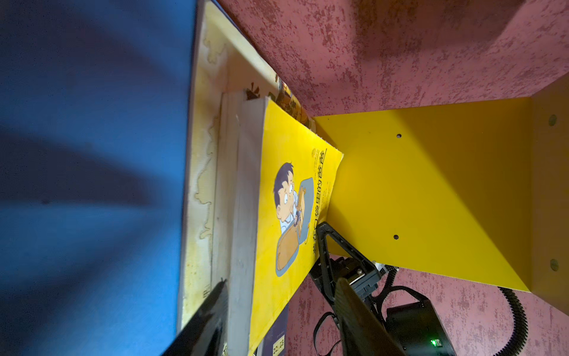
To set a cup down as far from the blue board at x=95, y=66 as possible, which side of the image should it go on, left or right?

Right

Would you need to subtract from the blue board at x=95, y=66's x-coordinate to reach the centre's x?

No

